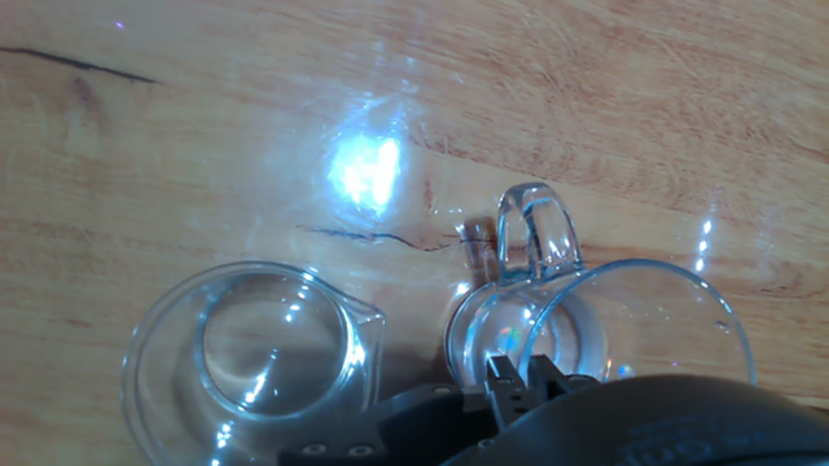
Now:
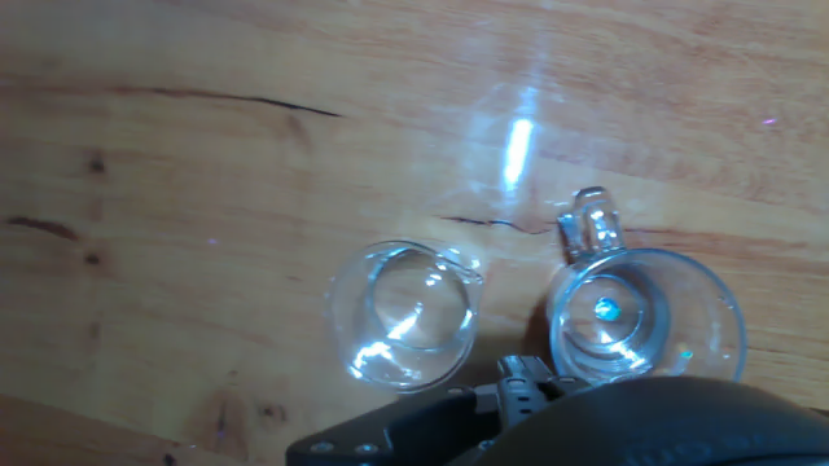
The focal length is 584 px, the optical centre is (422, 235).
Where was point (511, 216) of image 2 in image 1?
[399, 228]
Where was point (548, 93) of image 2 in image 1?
[445, 71]
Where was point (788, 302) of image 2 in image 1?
[711, 326]
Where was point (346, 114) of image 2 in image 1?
[165, 80]
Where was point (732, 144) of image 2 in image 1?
[651, 144]
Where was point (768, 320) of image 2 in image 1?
[692, 348]
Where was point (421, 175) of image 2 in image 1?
[278, 170]
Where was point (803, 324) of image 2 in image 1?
[727, 350]
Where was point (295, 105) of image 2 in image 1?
[84, 62]
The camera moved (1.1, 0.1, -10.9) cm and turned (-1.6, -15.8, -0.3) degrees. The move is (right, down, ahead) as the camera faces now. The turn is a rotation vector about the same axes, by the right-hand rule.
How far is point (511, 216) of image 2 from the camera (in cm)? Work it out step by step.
In image 1: (399, 228)
Lens distortion: small
Without the rotation = (399, 228) rotated by (1.6, 15.8, 0.3) degrees = (563, 211)
Parallax in x = 563 - 511 = 52 px
Pixels from centre = 563 - 422 = 141 px
Depth = (focal length × move right - pixels from centre × move ahead) / parallax = (584 × 1.1 - 141 × (-10.9)) / 52 = (642.4 - (-1536.9)) / 52 = 2179.3 / 52 = 41.9 cm
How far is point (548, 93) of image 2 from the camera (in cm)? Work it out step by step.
In image 1: (445, 71)
Lens distortion: small
Without the rotation = (445, 71) rotated by (1.6, 15.8, 0.3) degrees = (614, 45)
Parallax in x = 614 - 548 = 66 px
Pixels from centre = 614 - 422 = 192 px
Depth = (focal length × move right - pixels from centre × move ahead) / parallax = (584 × 1.1 - 192 × (-10.9)) / 66 = (642.4 - (-2092.8)) / 66 = 2735.2 / 66 = 41.4 cm
